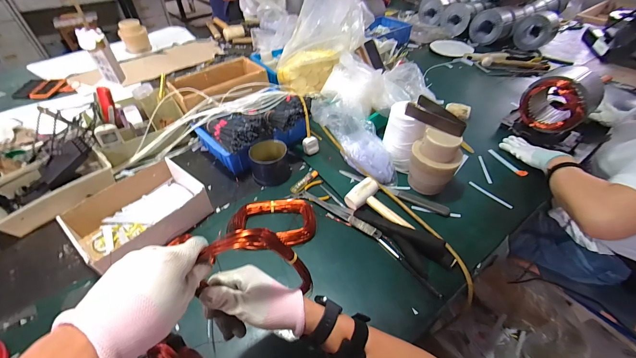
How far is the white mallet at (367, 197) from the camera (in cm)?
62.6
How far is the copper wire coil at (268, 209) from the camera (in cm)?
62.3
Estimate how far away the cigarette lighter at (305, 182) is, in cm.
72.5
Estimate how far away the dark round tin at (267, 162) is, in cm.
72.7
